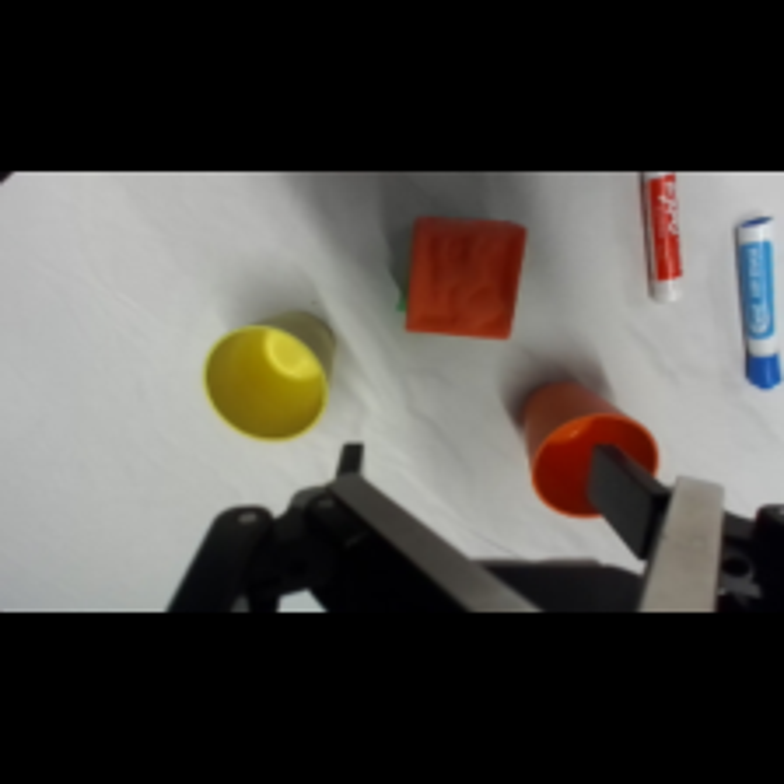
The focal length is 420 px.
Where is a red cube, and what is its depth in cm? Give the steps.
Pixel: (467, 274)
Endpoints: (461, 333), (469, 221)
Size in the image = sqrt((469 - 461)**2 + (333 - 221)**2) = 112 px
Actual size ~ 5.5 cm
Depth = focal length * actual size / size in the image = 420 * 5.5 / 112 = 20.6 cm
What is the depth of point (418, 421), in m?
0.36
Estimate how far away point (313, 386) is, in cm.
33.4
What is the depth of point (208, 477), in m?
0.40
